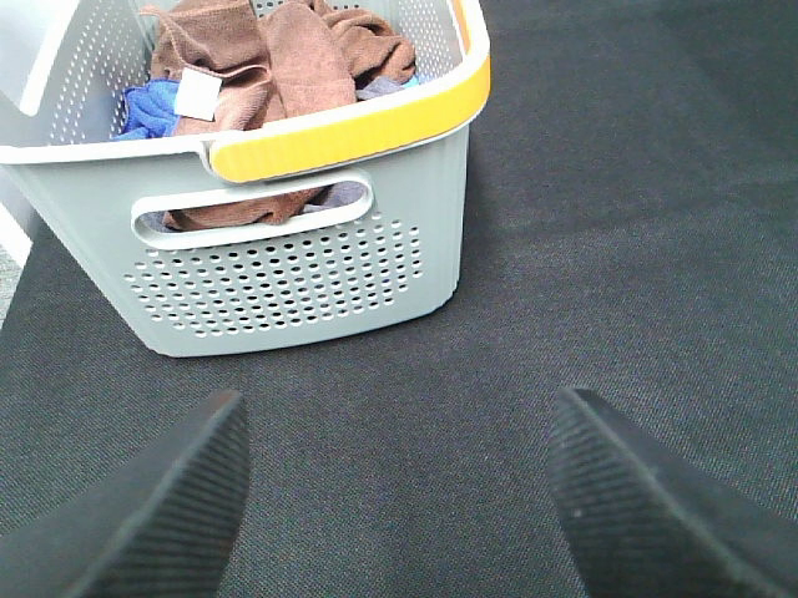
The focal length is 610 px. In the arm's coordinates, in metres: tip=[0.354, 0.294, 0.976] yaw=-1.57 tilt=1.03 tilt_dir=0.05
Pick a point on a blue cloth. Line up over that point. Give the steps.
Blue cloth: pixel (151, 111)
Spot straight below the gripper: below the image
Error right in the image ≈ -0.199 m
Error up in the image ≈ 0.346 m
Image right, in the arm's axes = (cos(yaw), sin(yaw)) = (cos(-1.57), sin(-1.57)) = (0.001, -1.000)
Image up, in the arm's axes = (-sin(yaw), cos(yaw)) = (1.000, 0.001)
Move = error right × image right + error up × image up = -0.199 × (0.001, -1.000) + 0.346 × (1.000, 0.001) = (0.346, 0.199) m
Target = tip + move = (0.354, 0.294) + (0.346, 0.199) = (0.700, 0.493) m
Distance to move = √(0.346² + 0.199²) = 0.399 m
Already lined up (within 0.02 m)? 0.399 ≥ 0.02, so no
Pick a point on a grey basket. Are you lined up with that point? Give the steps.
Grey basket: pixel (301, 267)
Spot straight below the gripper: below the image
Error right in the image ≈ -0.065 m
Error up in the image ≈ 0.176 m
Image right, in the arm's axes = (cos(yaw), sin(yaw)) = (cos(-1.57), sin(-1.57)) = (0.001, -1.000)
Image up, in the arm's axes = (-sin(yaw), cos(yaw)) = (1.000, 0.001)
Move = error right × image right + error up × image up = -0.065 × (0.001, -1.000) + 0.176 × (1.000, 0.001) = (0.176, 0.065) m
Target = tip + move = (0.354, 0.294) + (0.176, 0.065) = (0.530, 0.359) m
Distance to move = √(0.176² + 0.065²) = 0.188 m
Lined up (within 0.02 m)? 0.188 ≥ 0.02, so no
